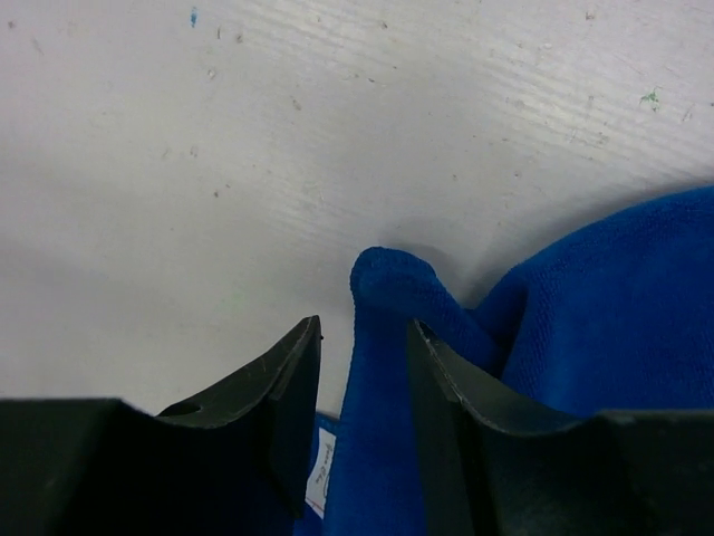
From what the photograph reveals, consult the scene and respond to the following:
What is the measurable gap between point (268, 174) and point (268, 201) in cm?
1.1

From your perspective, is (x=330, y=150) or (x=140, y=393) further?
(x=140, y=393)

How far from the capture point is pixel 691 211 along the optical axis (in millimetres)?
138

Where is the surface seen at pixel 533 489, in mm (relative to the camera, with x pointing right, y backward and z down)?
(18, -46, 23)

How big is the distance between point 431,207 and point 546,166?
0.042 meters

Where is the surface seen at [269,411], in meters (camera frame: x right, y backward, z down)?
(-0.017, -0.075, 0.023)

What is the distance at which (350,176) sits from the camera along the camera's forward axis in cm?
16.5

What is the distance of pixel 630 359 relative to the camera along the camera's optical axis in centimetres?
15.4

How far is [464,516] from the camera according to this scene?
0.220ft

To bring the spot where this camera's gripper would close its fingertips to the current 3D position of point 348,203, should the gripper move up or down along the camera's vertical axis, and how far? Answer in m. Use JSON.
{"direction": "up", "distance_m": 0.045}

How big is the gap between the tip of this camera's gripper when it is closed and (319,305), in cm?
4.1

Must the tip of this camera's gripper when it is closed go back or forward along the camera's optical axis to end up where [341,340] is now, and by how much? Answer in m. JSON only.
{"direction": "forward", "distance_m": 0.040}

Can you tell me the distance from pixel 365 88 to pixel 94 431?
0.475 ft

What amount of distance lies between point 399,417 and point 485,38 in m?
0.145

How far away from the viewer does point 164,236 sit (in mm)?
188

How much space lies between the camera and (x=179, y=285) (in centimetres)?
19.5

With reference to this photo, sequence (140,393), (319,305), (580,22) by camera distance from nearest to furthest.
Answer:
(580,22) < (319,305) < (140,393)

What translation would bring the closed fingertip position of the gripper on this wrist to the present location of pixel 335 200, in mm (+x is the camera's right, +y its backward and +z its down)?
(-10, -20, -47)

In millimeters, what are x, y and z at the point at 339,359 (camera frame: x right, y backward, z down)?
(-12, -193, 37)

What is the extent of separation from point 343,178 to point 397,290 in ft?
0.156

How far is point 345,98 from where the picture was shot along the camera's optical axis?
156mm

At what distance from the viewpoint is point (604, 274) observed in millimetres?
145

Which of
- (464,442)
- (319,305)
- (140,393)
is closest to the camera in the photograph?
(464,442)

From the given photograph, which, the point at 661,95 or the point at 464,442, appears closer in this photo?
the point at 464,442

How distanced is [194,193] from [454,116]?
10.7 cm

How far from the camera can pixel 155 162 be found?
17.7cm

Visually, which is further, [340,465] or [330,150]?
[340,465]
